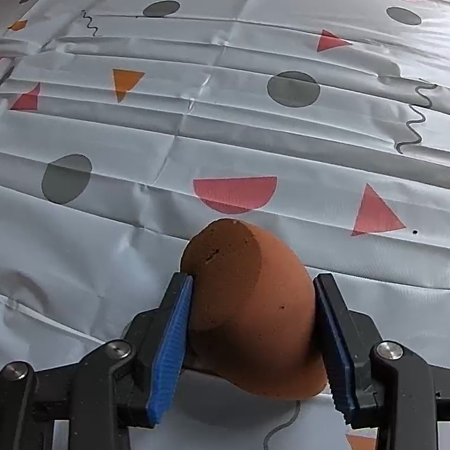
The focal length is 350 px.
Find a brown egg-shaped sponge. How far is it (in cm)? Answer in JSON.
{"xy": [254, 301], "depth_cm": 9.6}
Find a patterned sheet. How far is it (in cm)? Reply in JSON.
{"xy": [311, 49], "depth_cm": 21.9}
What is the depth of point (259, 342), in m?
0.093
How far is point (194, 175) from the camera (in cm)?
16.6
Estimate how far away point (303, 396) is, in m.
0.105
